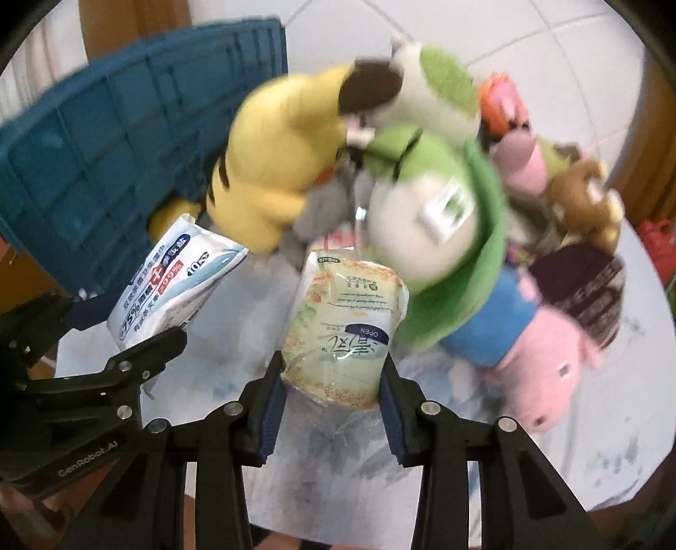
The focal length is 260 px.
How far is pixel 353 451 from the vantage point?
7.45 inches

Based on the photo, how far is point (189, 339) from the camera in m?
0.254

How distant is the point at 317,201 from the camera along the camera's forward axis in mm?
218

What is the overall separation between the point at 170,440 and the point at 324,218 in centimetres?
19.2

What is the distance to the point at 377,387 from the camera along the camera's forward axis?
100 millimetres

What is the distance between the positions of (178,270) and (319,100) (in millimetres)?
139

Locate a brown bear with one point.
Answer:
(585, 198)

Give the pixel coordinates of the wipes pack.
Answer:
[175,288]

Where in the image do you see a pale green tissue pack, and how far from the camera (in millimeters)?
(346, 322), 101 millimeters

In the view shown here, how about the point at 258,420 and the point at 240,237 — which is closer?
the point at 258,420

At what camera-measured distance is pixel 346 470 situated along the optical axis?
0.585ft

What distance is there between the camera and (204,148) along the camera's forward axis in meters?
0.265

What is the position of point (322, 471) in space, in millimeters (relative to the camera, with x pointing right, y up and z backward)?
(-13, -166, -178)

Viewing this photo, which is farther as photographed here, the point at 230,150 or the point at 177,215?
the point at 177,215

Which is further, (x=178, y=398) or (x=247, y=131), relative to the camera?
(x=178, y=398)

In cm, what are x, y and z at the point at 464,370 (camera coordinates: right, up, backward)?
(12.6, -9.2, -22.8)

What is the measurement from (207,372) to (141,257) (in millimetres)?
138

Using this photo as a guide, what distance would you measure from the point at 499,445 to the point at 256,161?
0.243m

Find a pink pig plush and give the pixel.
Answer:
(546, 361)

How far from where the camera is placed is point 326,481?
173 mm

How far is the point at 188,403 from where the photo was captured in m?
0.211
